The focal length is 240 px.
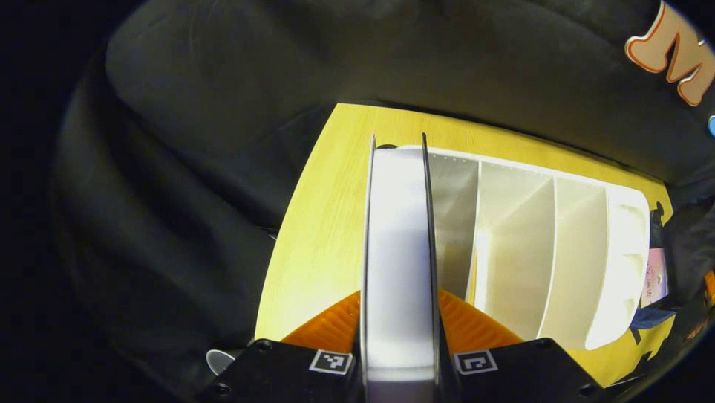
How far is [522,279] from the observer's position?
207 millimetres

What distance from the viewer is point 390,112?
17.07 inches

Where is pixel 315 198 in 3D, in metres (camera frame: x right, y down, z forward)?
(-0.070, -0.004, 0.387)

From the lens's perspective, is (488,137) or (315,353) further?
(488,137)

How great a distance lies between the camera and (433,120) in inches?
16.32

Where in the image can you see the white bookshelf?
(559,248)

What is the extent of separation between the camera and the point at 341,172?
39.6cm

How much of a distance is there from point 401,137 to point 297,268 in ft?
1.005

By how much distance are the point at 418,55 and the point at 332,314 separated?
33.4 centimetres

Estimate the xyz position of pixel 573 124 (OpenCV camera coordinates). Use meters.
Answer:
(0.371, -0.154, 0.266)

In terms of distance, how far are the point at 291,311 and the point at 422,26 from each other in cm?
47.3

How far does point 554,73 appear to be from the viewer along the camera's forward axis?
189mm

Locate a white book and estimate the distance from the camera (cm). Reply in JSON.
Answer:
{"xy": [399, 271], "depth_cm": 12.1}

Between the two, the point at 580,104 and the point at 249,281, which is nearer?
the point at 580,104

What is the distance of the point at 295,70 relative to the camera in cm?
31.3

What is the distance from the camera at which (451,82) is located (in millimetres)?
289

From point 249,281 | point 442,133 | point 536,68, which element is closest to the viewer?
point 536,68

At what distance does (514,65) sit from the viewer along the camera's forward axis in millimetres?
212
